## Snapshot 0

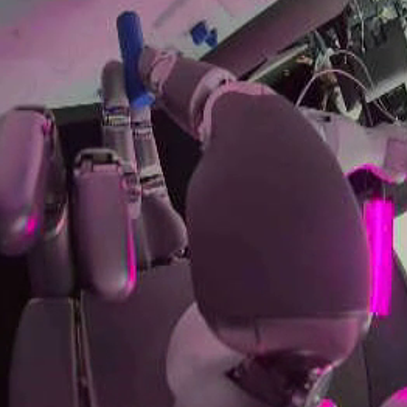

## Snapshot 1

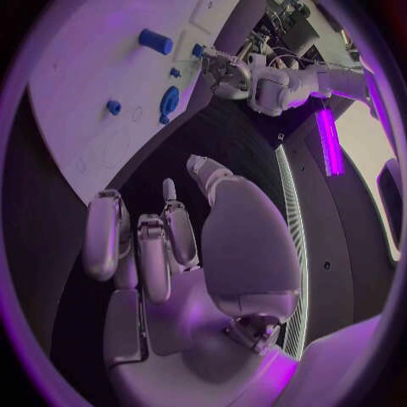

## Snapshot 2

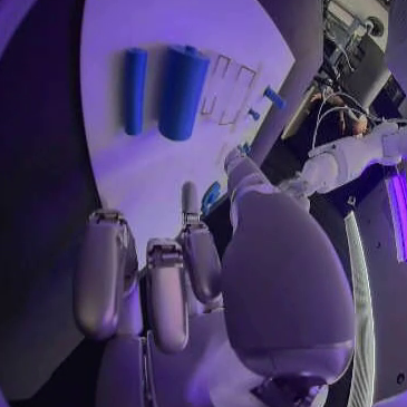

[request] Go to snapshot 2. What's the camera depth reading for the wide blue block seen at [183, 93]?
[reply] 4.2 in
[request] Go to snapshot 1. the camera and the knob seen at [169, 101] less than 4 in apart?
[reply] Nope
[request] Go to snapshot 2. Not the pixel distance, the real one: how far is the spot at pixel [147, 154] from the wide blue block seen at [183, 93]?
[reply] 2.7 in
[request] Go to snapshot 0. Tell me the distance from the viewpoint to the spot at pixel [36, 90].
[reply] 6.8 in
